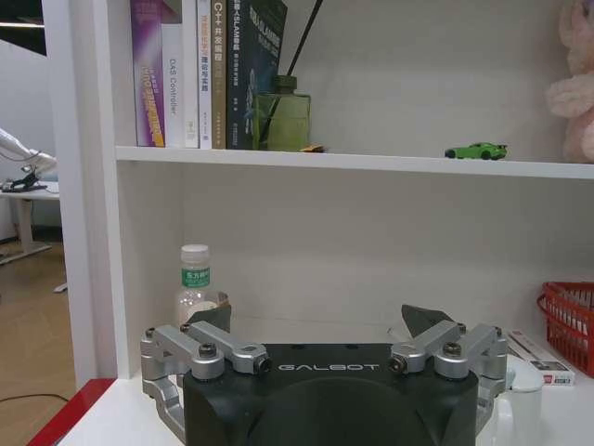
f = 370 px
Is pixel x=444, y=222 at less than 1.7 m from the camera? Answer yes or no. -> yes
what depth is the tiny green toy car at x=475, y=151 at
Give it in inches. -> approximately 20.1 in
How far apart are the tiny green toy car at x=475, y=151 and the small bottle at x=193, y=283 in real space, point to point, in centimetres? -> approximately 44.4 cm
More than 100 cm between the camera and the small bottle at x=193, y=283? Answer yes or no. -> no
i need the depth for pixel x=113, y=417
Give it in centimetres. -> approximately 47.4 cm
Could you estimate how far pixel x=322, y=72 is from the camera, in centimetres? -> approximately 67.6 cm
